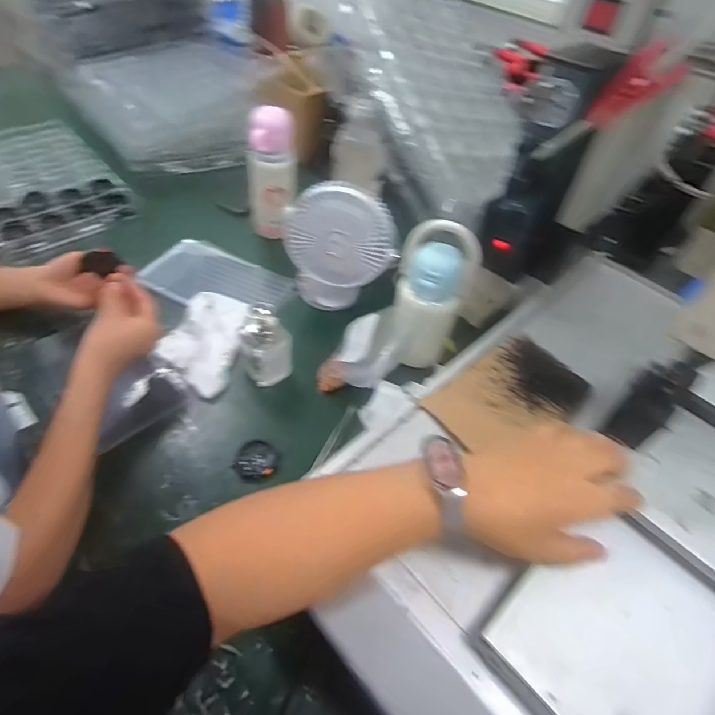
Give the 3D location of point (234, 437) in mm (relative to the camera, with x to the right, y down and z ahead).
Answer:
(-156, 101, 551)

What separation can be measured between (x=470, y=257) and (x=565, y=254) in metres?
0.12

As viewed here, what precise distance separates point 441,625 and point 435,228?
0.40 metres

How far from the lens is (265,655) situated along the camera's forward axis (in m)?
0.41

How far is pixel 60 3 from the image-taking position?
0.98 m

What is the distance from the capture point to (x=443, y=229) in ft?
1.69

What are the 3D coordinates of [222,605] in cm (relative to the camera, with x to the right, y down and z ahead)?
(-8.5, 15.6, 27.6)

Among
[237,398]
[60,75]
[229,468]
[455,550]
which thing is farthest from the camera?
[60,75]

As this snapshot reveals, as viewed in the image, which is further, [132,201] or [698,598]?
[132,201]

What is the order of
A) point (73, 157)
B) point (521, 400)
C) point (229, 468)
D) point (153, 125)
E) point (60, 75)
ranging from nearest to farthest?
point (521, 400)
point (229, 468)
point (153, 125)
point (73, 157)
point (60, 75)

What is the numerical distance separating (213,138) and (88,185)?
269 millimetres

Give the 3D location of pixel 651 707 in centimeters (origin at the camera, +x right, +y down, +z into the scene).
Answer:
(18.1, 21.4, 27.3)

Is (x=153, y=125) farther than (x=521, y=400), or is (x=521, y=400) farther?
(x=153, y=125)

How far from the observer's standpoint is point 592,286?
0.60 meters

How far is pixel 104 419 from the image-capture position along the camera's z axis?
51.9 centimetres

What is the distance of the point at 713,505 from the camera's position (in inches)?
13.48

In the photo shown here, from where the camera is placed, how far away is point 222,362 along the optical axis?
60.4 centimetres

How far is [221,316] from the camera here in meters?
0.67

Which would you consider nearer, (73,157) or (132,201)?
(132,201)

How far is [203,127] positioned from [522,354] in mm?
798

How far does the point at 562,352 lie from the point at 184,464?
460mm

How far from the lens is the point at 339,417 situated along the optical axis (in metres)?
0.57

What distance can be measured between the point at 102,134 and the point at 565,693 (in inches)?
43.57
